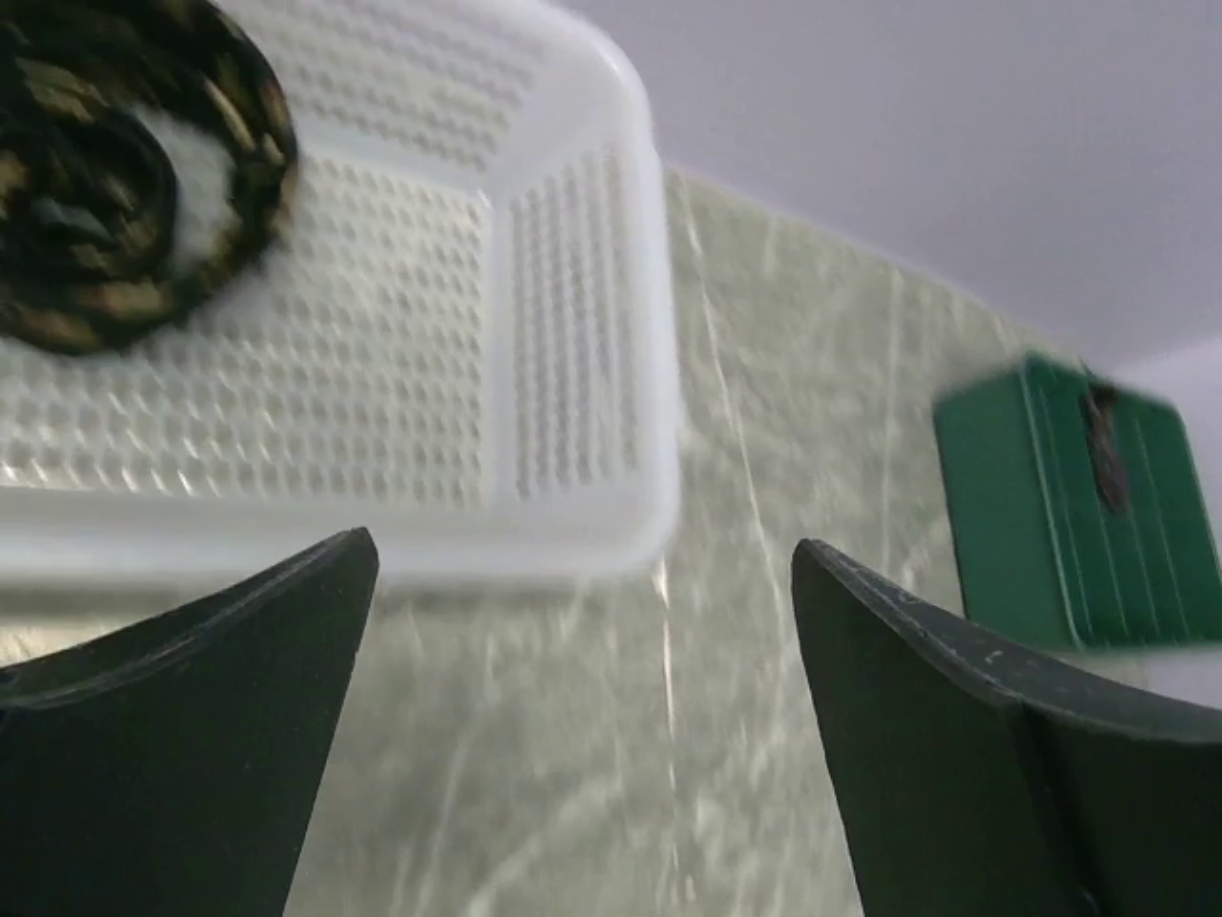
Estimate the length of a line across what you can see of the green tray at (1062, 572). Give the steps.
True size ≈ 23.3 cm
Opposite edges: (1055, 364), (1102, 648)
Size in the image = √((1102 - 1055)² + (648 - 364)²) = 288 px
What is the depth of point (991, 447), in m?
0.576
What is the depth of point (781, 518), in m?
0.498
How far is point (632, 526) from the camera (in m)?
0.305
